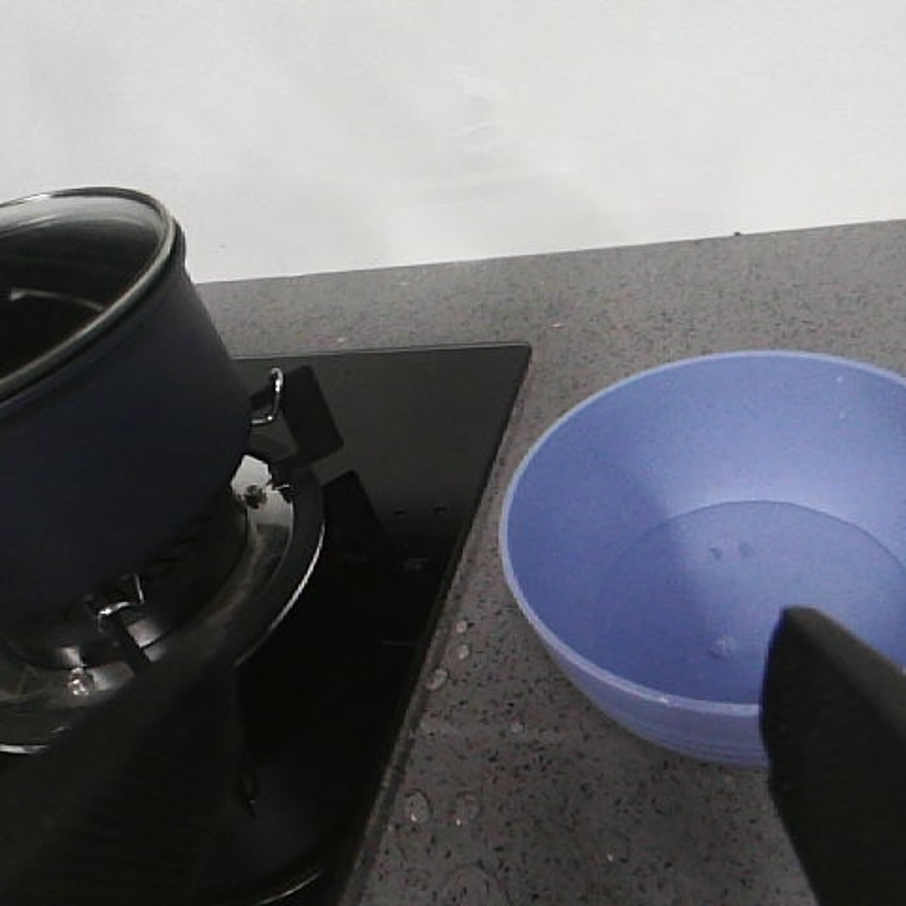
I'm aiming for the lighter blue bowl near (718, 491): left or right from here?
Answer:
right
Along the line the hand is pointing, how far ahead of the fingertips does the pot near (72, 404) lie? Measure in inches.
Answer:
7.0 in
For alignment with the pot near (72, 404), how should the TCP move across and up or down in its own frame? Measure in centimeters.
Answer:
left by 13.3 cm and down by 2.3 cm
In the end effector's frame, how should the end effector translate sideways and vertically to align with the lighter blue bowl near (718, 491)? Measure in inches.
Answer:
right by 3.3 in and down by 2.8 in
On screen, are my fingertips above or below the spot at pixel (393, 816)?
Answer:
above
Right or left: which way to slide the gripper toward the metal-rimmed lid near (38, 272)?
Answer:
left
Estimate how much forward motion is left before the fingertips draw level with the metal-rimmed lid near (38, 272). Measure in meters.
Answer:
0.246 m
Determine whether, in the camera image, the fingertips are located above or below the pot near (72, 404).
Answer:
below
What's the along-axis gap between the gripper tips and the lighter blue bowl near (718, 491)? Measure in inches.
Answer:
8.6 in
